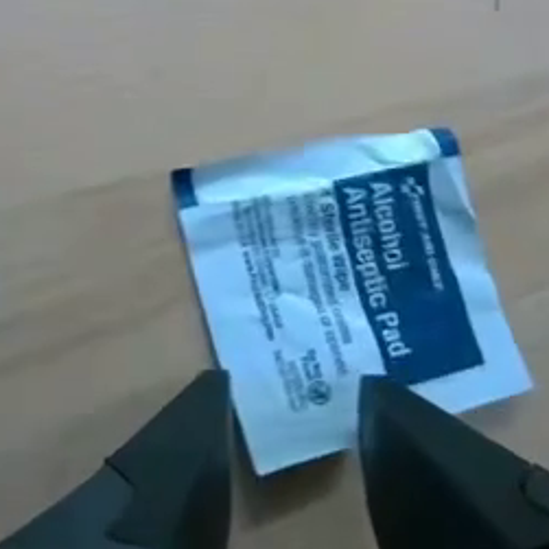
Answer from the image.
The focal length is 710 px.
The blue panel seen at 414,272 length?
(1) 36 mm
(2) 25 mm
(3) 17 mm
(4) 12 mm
1
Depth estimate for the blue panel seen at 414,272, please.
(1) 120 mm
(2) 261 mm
1
